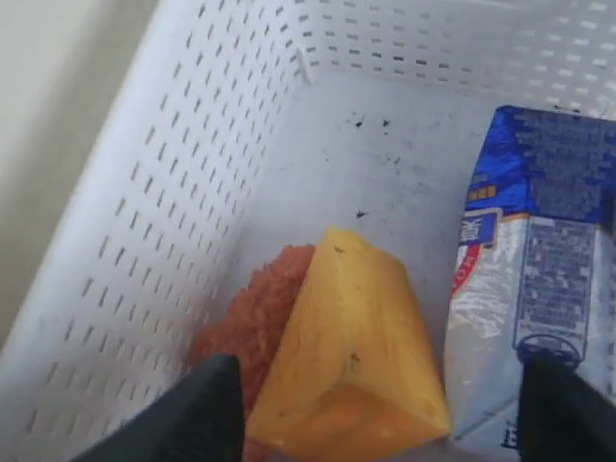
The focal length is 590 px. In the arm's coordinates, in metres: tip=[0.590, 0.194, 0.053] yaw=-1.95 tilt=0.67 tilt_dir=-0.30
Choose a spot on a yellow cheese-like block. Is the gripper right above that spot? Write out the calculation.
Yellow cheese-like block: at (350, 397)
Where the gripper would land: (389, 403)
Gap right in the picture ≈ -0.009 m
Gap up in the picture ≈ 0.002 m
Picture right, in the arm's axes = (cos(yaw), sin(yaw)) = (cos(-1.95), sin(-1.95)) = (-0.370, -0.929)
Picture up, in the arm's axes = (-sin(yaw), cos(yaw)) = (0.929, -0.370)
Move = gap right · picture right + gap up · picture up = -0.009 · (-0.370, -0.929) + 0.002 · (0.929, -0.370) = (0.005, 0.008) m
New position = tip + move = (0.590, 0.194) + (0.005, 0.008) = (0.595, 0.202) m
Distance to move = √(0.005² + 0.008²) = 0.009 m
Lined up (within 0.02 m)? 0.009 < 0.02, so yes
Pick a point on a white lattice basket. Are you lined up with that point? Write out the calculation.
White lattice basket: at (290, 102)
Where the gripper would land: (389, 403)
Gap right in the picture ≈ -0.042 m
Gap up in the picture ≈ 0.117 m
Picture right, in the arm's axes = (cos(yaw), sin(yaw)) = (cos(-1.95), sin(-1.95)) = (-0.370, -0.929)
Picture up, in the arm's axes = (-sin(yaw), cos(yaw)) = (0.929, -0.370)
Move = gap right · picture right + gap up · picture up = -0.042 · (-0.370, -0.929) + 0.117 · (0.929, -0.370) = (0.124, -0.004) m
New position = tip + move = (0.590, 0.194) + (0.124, -0.004) = (0.714, 0.190) m
Distance to move = √(0.124² + (-0.004)²) = 0.124 m
Lined up (within 0.02 m)? 0.124 ≥ 0.02, so no
